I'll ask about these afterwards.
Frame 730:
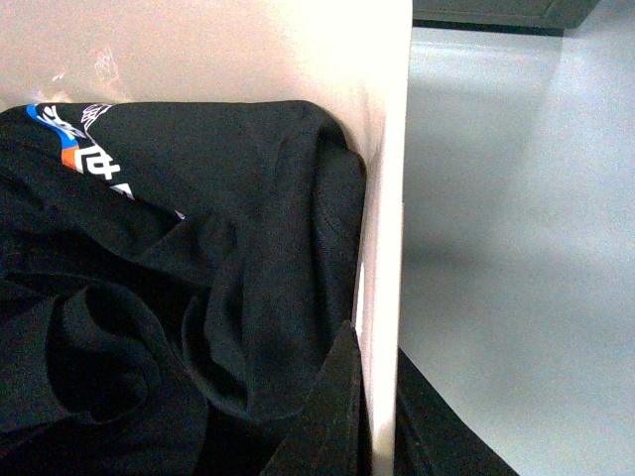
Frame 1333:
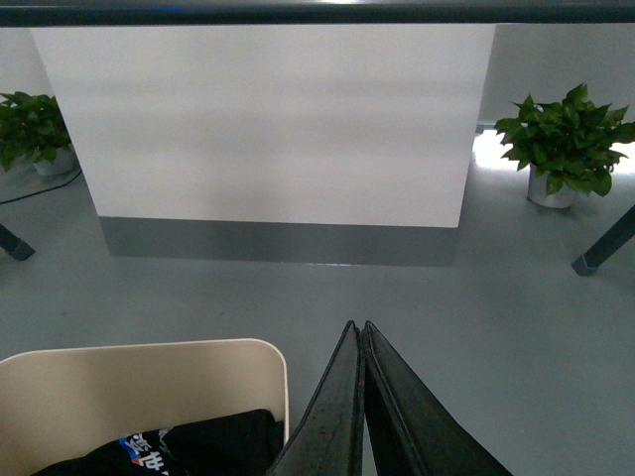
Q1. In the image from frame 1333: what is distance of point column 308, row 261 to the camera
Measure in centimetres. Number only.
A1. 98.5

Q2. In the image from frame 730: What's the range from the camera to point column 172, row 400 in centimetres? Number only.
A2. 23.1

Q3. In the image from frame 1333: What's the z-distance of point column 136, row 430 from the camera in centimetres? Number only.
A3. 53.4

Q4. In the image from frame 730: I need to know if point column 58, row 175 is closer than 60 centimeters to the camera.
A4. Yep.

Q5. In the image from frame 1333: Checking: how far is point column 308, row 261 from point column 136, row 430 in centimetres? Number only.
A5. 54.5

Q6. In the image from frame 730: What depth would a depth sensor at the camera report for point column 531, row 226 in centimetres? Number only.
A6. 28.9

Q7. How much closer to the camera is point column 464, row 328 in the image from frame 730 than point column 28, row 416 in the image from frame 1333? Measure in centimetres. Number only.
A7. 18.3

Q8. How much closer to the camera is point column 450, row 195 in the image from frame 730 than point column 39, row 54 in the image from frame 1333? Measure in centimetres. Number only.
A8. 45.2

